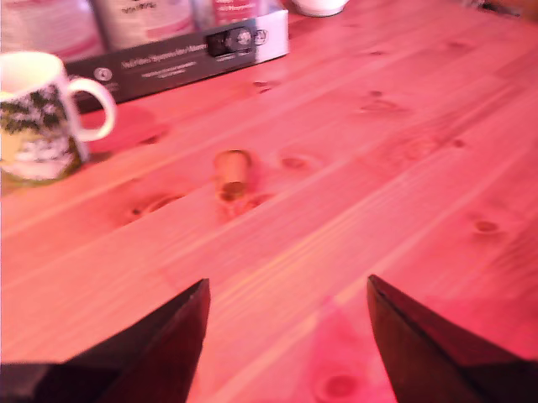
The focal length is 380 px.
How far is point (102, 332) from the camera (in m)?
0.21
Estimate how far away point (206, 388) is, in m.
0.19
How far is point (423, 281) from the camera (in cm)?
23.5
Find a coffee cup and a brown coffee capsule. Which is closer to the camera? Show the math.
Coffee cup: at (38, 117), depth ~ 27.2 cm
Brown coffee capsule: at (233, 172), depth ~ 31.6 cm
Compare the depths: 27.2 < 31.6
Closer: coffee cup
